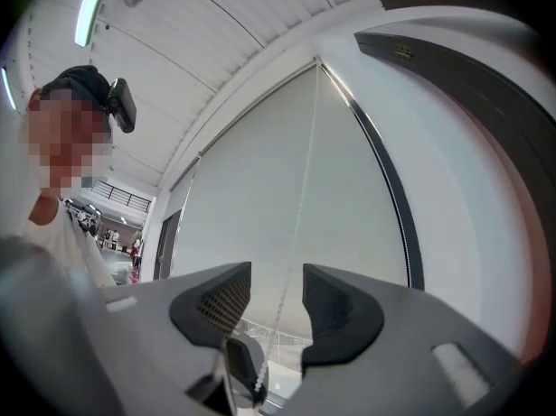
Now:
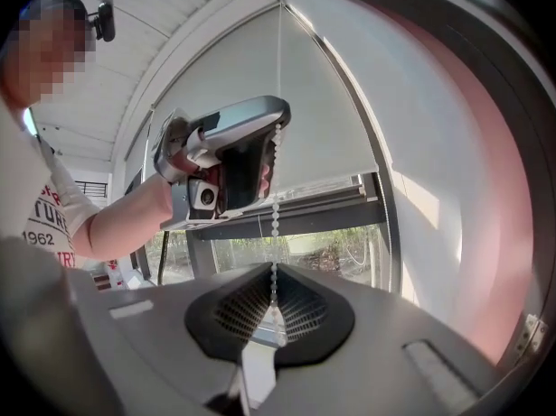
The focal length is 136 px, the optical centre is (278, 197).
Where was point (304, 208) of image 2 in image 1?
hidden
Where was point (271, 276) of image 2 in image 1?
on the gripper
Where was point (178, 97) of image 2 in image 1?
[221, 156]
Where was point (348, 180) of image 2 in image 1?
hidden
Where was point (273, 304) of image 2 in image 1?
on the gripper
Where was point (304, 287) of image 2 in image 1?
on the gripper
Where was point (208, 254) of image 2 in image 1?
hidden
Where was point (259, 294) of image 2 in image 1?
on the gripper
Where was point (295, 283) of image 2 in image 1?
on the gripper
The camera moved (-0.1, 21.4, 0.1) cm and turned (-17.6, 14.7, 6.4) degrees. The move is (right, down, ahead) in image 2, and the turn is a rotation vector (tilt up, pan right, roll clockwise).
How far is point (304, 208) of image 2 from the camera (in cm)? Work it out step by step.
In image 1: hidden, so can't triangulate
Depth by eye ≈ 45.6 cm
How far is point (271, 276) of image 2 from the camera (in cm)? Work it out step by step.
In image 1: it moves with the camera, so can't triangulate
Depth by eye ≈ 9.5 cm
